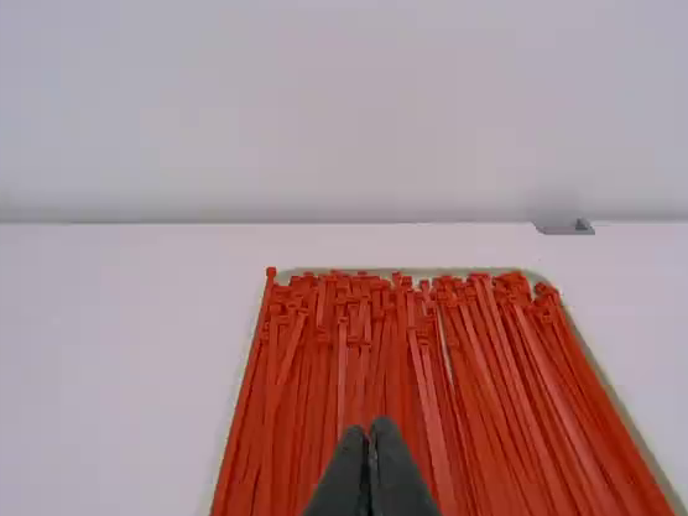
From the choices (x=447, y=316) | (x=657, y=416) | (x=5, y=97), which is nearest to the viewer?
(x=657, y=416)

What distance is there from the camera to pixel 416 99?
0.522 meters

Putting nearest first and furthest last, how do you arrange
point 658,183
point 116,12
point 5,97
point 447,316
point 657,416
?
point 657,416
point 447,316
point 116,12
point 5,97
point 658,183

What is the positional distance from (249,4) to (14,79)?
255 millimetres

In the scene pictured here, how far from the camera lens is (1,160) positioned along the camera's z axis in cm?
55.3

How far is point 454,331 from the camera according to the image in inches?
15.27

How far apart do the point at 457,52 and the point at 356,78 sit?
107mm

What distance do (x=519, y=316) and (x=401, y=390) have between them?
13.2cm

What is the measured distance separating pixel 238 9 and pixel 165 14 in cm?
7.1

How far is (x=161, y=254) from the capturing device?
1.668 ft

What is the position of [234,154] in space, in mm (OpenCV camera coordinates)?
(-123, -117, 552)

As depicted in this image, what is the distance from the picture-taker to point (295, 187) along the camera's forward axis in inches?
22.51

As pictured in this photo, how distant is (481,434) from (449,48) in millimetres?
383

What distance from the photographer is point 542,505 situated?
0.260 m

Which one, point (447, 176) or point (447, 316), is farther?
point (447, 176)

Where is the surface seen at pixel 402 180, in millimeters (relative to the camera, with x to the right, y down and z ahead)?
(69, -91, 567)

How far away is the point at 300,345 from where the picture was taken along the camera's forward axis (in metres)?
0.372

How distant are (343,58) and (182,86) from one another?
0.559 ft

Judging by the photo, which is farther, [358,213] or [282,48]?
[358,213]

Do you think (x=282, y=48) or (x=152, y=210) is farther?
(x=152, y=210)

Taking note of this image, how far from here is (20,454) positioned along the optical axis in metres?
0.303

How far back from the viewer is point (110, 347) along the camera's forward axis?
386 mm

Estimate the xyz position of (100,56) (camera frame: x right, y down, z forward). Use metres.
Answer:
(-0.245, -0.203, 0.501)
